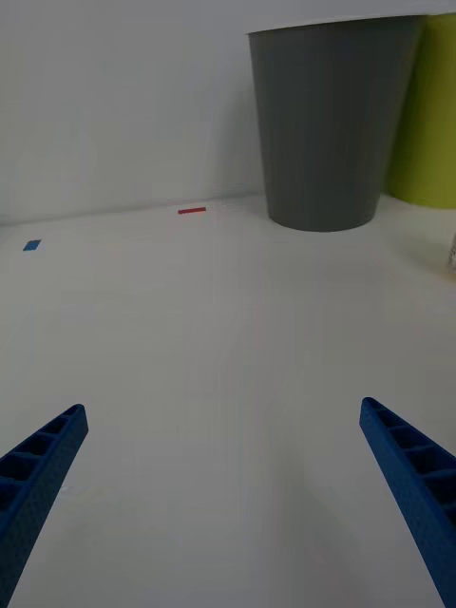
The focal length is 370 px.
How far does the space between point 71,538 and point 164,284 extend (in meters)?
0.264

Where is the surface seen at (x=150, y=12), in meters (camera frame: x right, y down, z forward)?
(-0.102, -0.392, 0.494)

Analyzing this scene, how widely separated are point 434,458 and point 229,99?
0.580 meters

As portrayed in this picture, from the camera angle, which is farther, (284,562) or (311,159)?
(311,159)

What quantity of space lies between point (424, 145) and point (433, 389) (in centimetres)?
39.5

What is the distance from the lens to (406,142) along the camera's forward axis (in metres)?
0.533

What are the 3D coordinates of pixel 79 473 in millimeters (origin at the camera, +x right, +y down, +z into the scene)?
(-90, 102, 226)

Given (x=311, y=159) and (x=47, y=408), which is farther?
(x=311, y=159)

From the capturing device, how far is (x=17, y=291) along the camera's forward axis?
0.430 metres

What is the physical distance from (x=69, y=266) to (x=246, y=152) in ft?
1.106

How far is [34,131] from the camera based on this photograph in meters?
0.553

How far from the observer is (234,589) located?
0.558 feet

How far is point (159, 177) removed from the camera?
0.613 meters

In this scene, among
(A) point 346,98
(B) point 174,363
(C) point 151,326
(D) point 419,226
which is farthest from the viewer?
(D) point 419,226

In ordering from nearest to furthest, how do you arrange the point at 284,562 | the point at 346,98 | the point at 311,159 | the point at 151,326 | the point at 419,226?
1. the point at 284,562
2. the point at 151,326
3. the point at 346,98
4. the point at 311,159
5. the point at 419,226

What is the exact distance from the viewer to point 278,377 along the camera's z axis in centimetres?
28.0

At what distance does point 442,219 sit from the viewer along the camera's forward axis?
0.502 m

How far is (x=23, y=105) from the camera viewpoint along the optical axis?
0.533 meters

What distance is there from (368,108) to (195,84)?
26.9 centimetres

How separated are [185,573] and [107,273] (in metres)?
0.342

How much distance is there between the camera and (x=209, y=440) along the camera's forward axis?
0.239 meters

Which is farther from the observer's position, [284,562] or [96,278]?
[96,278]

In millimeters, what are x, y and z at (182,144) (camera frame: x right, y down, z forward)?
(-70, -256, 591)
